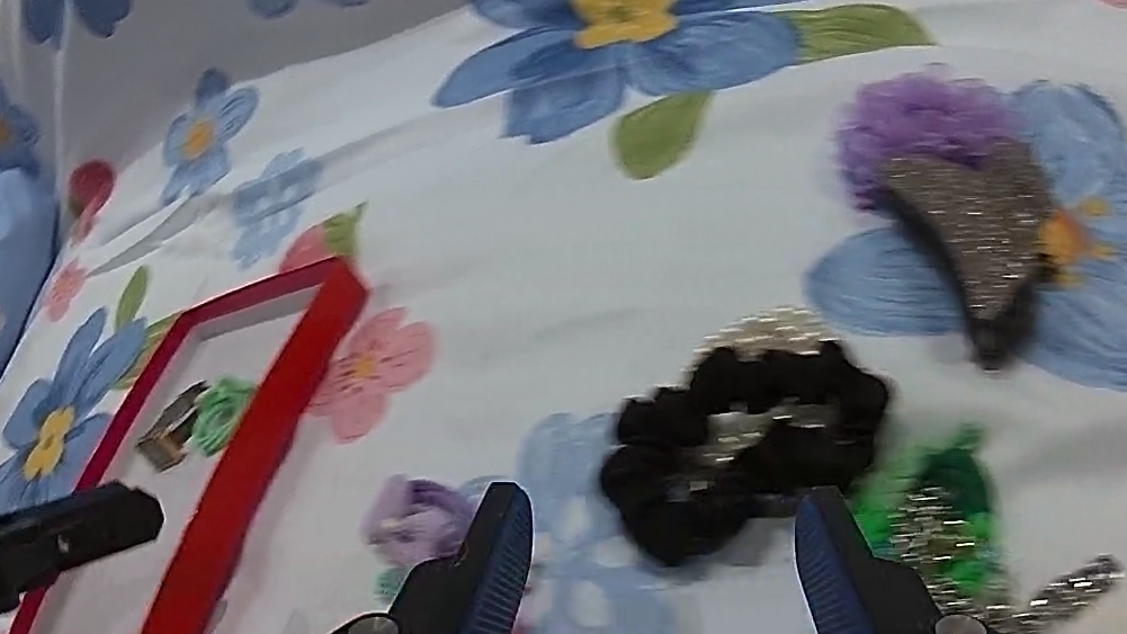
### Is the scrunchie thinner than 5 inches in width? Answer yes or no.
Yes.

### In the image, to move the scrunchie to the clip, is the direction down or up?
Up.

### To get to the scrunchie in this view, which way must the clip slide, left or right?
Left.

